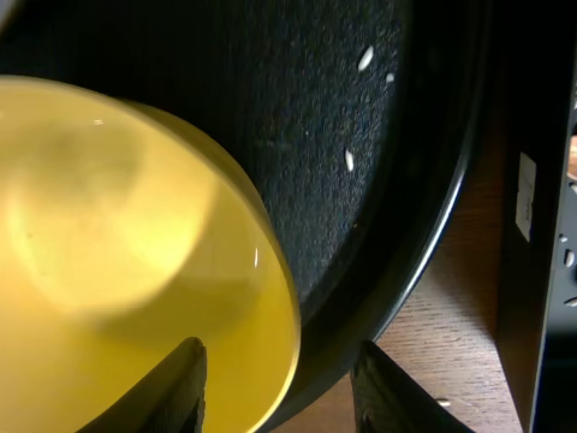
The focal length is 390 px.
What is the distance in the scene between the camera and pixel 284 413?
15.1 cm

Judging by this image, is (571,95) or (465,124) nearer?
(571,95)

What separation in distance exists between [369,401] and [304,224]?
6.8cm

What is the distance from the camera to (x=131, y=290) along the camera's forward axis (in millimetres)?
147

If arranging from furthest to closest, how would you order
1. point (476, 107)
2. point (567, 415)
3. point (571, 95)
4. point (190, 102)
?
point (567, 415) > point (190, 102) > point (476, 107) > point (571, 95)

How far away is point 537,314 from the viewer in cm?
10.6

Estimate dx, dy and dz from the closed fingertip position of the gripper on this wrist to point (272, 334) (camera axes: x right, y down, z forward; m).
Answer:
(-0.002, 0.002, 0.025)

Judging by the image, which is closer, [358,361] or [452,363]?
[358,361]

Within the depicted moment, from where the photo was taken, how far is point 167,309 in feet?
0.487

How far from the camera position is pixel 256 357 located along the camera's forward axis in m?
0.125

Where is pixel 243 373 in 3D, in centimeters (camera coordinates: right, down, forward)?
(-1.5, 5.1, 12.6)

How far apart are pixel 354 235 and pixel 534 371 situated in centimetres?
6.5

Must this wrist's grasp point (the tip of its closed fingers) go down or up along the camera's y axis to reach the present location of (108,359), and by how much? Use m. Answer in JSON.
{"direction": "down", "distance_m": 0.019}

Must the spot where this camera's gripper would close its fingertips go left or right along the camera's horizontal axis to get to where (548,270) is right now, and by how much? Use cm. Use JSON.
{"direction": "right", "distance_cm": 6.6}

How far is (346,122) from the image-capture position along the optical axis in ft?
0.397

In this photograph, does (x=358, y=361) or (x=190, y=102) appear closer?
(x=358, y=361)

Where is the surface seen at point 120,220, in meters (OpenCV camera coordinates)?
(-0.059, 0.001, 0.135)

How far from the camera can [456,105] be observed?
0.342 feet

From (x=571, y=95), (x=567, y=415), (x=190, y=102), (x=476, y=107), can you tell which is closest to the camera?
(x=571, y=95)

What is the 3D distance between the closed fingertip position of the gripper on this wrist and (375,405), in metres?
0.028

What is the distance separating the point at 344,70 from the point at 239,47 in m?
0.032

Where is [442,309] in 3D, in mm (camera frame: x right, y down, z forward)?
(59, 36, 151)

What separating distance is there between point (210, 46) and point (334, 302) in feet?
0.316

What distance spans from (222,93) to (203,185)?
30 millimetres

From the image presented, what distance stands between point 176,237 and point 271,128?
5.1 centimetres

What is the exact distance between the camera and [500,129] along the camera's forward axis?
12.0 centimetres

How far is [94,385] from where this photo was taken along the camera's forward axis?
0.453 ft
